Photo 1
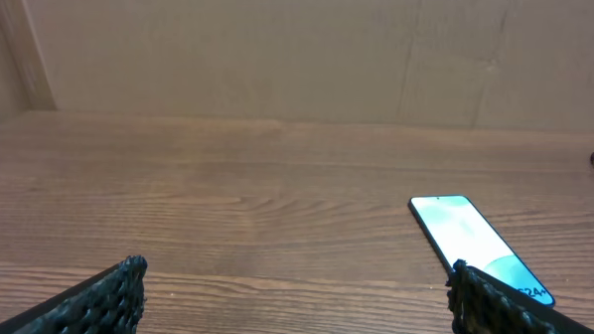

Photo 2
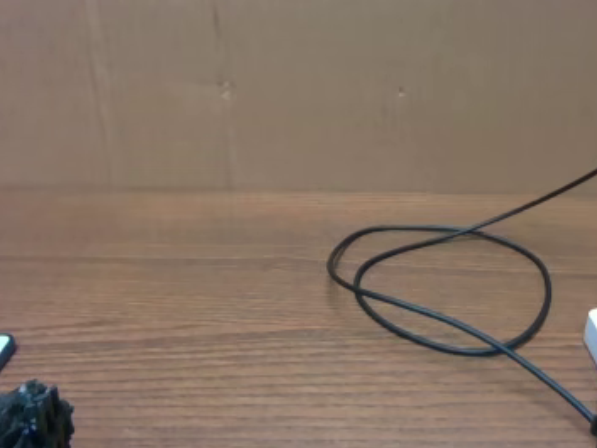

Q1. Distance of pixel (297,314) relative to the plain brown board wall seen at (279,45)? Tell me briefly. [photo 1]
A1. Roughly 44.1 centimetres in a straight line.

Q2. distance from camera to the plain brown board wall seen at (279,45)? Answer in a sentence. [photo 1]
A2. I'd say 55.6 centimetres.

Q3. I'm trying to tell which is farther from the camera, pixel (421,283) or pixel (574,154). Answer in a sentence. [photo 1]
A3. I'd go with pixel (574,154).

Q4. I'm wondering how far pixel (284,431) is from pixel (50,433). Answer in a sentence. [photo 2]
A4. That's roughly 24.8 centimetres.

